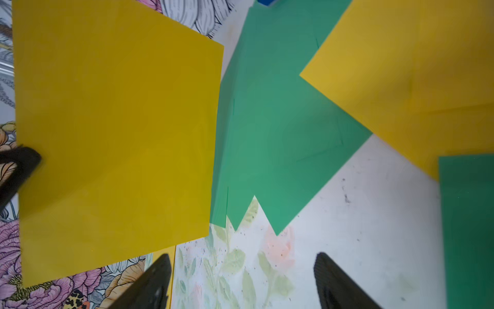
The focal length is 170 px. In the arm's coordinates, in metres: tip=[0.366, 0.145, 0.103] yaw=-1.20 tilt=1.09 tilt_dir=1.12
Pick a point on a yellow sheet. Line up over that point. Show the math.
Yellow sheet: pixel (117, 73)
Where the gripper would land: (330, 241)
Error right in the picture ≈ -0.141 m
Error up in the picture ≈ 0.164 m
Picture right, in the arm's axes = (cos(yaw), sin(yaw)) = (cos(-1.20), sin(-1.20)) = (0.362, -0.932)
Picture up, in the arm's axes = (-sin(yaw), cos(yaw)) = (0.932, 0.362)
Move = error right * picture right + error up * picture up = -0.141 * (0.362, -0.932) + 0.164 * (0.932, 0.362) = (0.102, 0.191) m
Target = tip + move = (0.366, 0.145) + (0.102, 0.191) = (0.468, 0.336) m
Distance to move = sqrt(0.102^2 + 0.191^2) = 0.217 m
Lined up already (within 0.02 m)? 0.217 >= 0.02, so no
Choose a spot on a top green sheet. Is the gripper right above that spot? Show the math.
Top green sheet: pixel (287, 137)
Where the gripper would land: (330, 241)
Error right in the picture ≈ -0.039 m
Error up in the picture ≈ 0.101 m
Picture right, in the arm's axes = (cos(yaw), sin(yaw)) = (cos(-1.20), sin(-1.20)) = (0.362, -0.932)
Picture up, in the arm's axes = (-sin(yaw), cos(yaw)) = (0.932, 0.362)
Move = error right * picture right + error up * picture up = -0.039 * (0.362, -0.932) + 0.101 * (0.932, 0.362) = (0.080, 0.073) m
Target = tip + move = (0.366, 0.145) + (0.080, 0.073) = (0.446, 0.218) m
Distance to move = sqrt(0.080^2 + 0.073^2) = 0.108 m
Lined up (within 0.02 m)? 0.108 >= 0.02, so no
